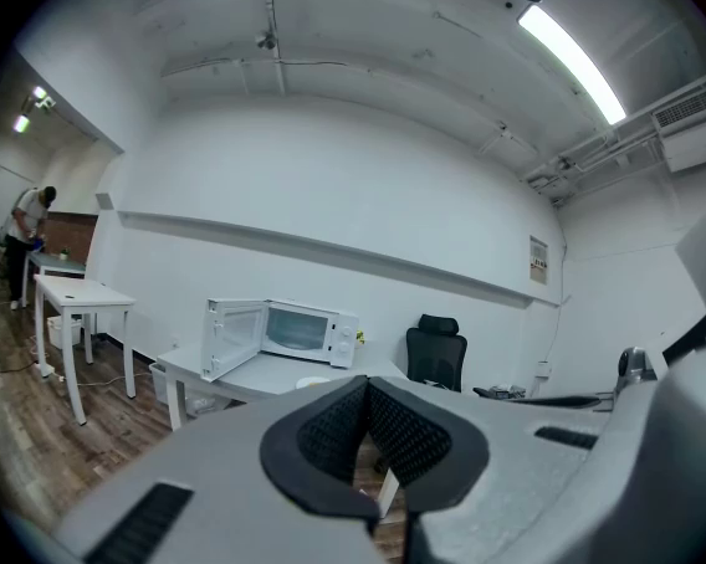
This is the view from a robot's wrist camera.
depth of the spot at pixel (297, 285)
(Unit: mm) about 1543 mm
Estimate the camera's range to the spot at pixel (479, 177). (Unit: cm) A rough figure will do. about 173 cm
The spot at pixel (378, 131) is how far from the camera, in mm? about 1600 mm
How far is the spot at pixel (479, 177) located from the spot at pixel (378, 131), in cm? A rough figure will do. about 124 cm
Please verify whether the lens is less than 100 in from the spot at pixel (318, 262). yes
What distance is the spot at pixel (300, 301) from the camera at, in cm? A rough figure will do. about 153 cm
